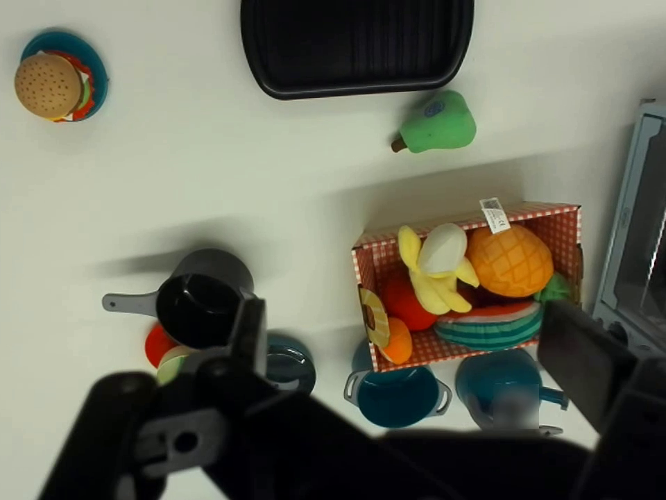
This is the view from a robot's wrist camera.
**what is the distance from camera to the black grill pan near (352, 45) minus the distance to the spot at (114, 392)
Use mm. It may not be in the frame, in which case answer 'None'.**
485 millimeters.

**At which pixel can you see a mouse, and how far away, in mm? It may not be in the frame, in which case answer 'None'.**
None

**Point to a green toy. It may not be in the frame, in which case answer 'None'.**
(442, 123)

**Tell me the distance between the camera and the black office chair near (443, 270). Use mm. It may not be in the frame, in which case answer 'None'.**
None

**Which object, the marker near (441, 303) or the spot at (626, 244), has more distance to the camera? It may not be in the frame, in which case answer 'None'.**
None

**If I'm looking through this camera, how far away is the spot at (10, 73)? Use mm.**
570 millimeters.

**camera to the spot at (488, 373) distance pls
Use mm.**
735 millimeters.

